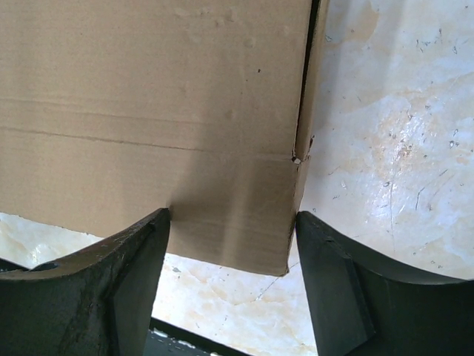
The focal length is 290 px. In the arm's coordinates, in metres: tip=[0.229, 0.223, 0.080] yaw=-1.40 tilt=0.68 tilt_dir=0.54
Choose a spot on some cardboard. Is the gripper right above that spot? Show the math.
Cardboard: pixel (142, 105)
Where the gripper would land: (229, 219)
Offset right in the picture ≈ -0.045 m
Offset up in the picture ≈ 0.055 m
Picture right, in the arm's axes = (cos(yaw), sin(yaw)) = (cos(-1.40), sin(-1.40)) = (0.170, -0.985)
Picture up, in the arm's axes = (-sin(yaw), cos(yaw)) = (0.985, 0.170)
Move = offset right * picture right + offset up * picture up = -0.045 * (0.170, -0.985) + 0.055 * (0.985, 0.170) = (0.047, 0.054) m
Goal = tip + move = (0.229, 0.223) + (0.047, 0.054) = (0.276, 0.277) m
Length of the move = sqrt(0.047^2 + 0.054^2) = 0.072 m
Lined up (within 0.02 m)? 0.072 >= 0.02, so no
